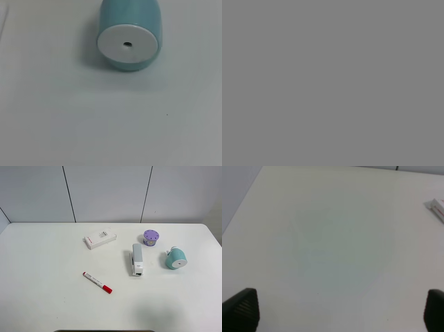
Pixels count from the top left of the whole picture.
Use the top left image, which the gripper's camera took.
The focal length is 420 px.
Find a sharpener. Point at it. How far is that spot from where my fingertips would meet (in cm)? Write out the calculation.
Where the fingertips would meet: at (149, 163), depth ~ 12.0 cm
Sharpener: at (128, 27), depth ~ 38.9 cm
Forward = object depth - fingertip depth = 38.9 - 12.0 = 26.9 cm
Right of the fingertips ~ -1.3 cm
Down from the fingertips ~ -5.9 cm
Total distance = sqrt(forward**2 + right**2 + down**2) = sqrt(26.9**2 + (-1.3)**2 + (-5.9)**2) = 27.6 cm
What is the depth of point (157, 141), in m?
0.401
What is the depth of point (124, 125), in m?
0.410
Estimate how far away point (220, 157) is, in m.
0.392
